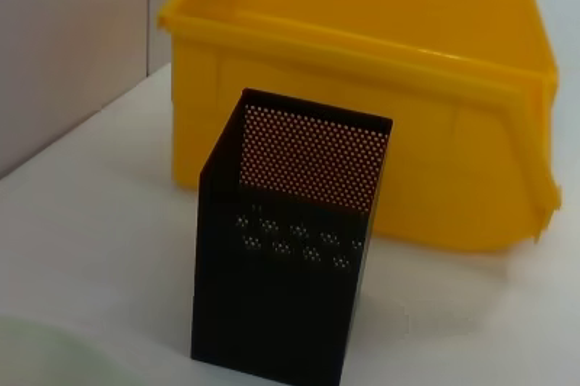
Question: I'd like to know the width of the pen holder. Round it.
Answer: Around 7 cm.

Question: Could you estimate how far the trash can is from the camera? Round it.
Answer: Around 45 cm.

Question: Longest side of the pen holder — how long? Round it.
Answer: Around 13 cm.

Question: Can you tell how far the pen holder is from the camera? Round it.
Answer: Around 38 cm.

